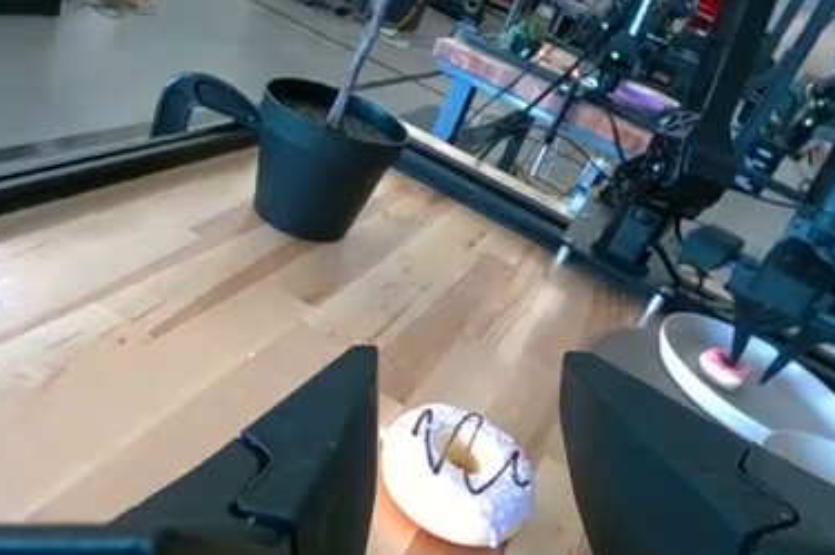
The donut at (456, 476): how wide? 8.6 centimetres
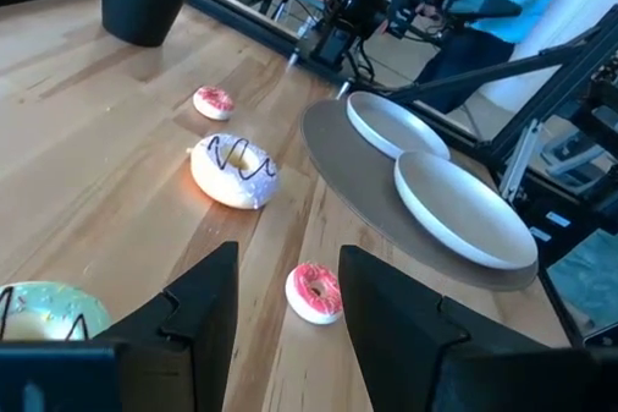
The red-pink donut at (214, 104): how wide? 4.6 centimetres
